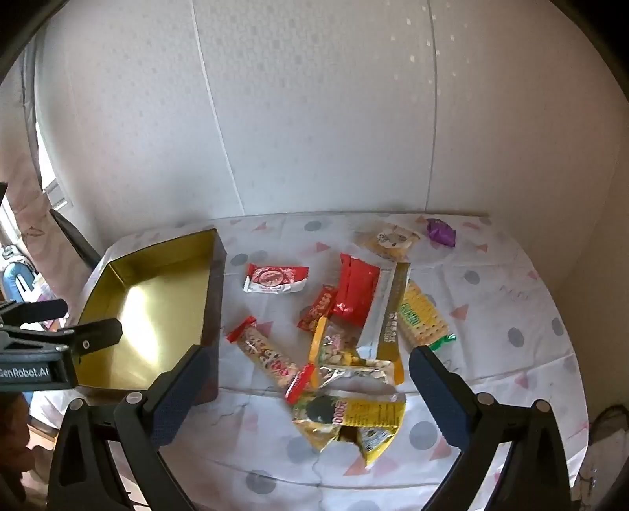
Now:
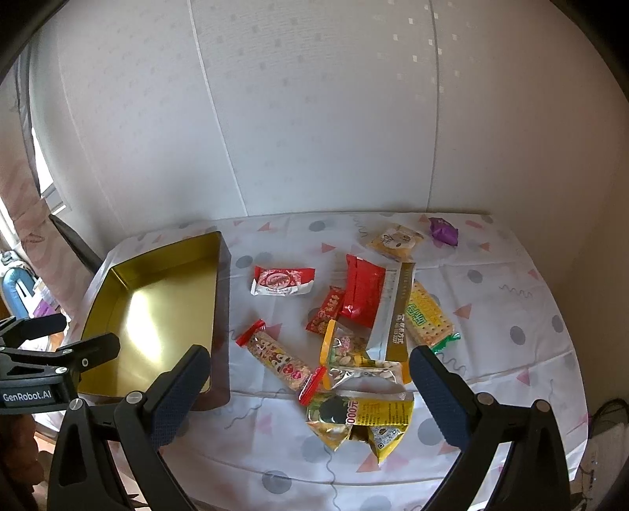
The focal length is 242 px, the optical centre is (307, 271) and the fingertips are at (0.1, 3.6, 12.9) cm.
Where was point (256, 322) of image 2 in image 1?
[247, 319]
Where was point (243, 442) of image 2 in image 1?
[229, 440]
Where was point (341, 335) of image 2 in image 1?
[331, 333]
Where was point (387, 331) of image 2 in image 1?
[378, 330]
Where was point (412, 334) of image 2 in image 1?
[406, 334]
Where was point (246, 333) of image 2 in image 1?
[237, 329]
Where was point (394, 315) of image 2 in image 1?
[386, 314]
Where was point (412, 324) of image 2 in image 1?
[405, 324]
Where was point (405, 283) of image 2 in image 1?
[399, 282]
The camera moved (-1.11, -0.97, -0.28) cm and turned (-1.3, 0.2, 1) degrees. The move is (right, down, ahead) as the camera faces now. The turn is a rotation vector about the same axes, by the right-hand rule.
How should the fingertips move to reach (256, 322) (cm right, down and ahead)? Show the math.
In image 1: (247, 319)
Lens distortion: small
Without the rotation = (247, 319) rotated by (1.3, -0.2, -1) degrees = (247, 314)
Parallax in x = 247 - 256 = -9 px, too small to triangulate
Depth: about 29.1 cm
Right of the camera: about -6.3 cm
Down from the camera: about 6.3 cm
From the fingertips = (right, down, depth) - fingertips = (-6.3, 6.3, 29.1) - (0.1, 3.6, 12.9) = (-6.4, 2.7, 16.2) cm
Would the fingertips close on that exact spot? no
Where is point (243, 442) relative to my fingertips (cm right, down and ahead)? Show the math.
In image 1: (229, 440)
Lens distortion: too large to triangulate
Depth: about 20.6 cm
Right of the camera: about -6.9 cm
Down from the camera: about 18.4 cm
From the fingertips = (right, down, depth) - fingertips = (-6.9, 18.4, 20.6) - (0.1, 3.6, 12.9) = (-7.0, 14.8, 7.7) cm
Would the fingertips close on that exact spot? no
